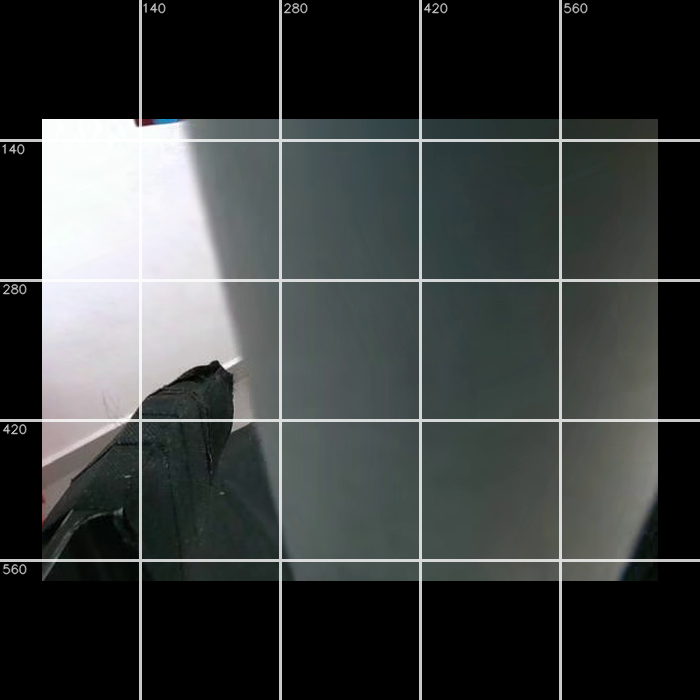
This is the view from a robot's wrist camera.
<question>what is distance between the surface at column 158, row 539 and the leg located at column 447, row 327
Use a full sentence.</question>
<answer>The direct distance between the surface at column 158, row 539 and the leg located at column 447, row 327 works out to 5.3 cm.</answer>
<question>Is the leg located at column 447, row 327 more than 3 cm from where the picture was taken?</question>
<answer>Yes</answer>
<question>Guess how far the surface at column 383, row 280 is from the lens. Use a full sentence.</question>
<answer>In this image, the depth of the surface at column 383, row 280 is roughly 4.5 cm.</answer>
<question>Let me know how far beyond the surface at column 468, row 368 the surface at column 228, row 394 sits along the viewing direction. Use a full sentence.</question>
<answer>Relative to the camera, the surface at column 228, row 394 is deeper than the surface at column 468, row 368 by 5.0 cm.</answer>
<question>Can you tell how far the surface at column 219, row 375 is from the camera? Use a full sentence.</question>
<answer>The camera depth at the surface at column 219, row 375 is 9.6 cm.</answer>
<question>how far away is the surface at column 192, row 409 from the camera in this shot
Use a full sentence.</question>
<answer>From where the picture was taken, the surface at column 192, row 409 is about 7.9 cm away.</answer>
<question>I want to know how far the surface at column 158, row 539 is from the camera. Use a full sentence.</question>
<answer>The surface at column 158, row 539 is at a depth of 6.5 cm.</answer>
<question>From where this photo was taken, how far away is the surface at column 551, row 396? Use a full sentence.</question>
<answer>Measured from the camera, the surface at column 551, row 396 is 4.8 cm away.</answer>
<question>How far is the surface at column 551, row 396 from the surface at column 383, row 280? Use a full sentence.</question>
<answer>The distance from the surface at column 551, row 396 to the surface at column 383, row 280 is 2.2 cm.</answer>
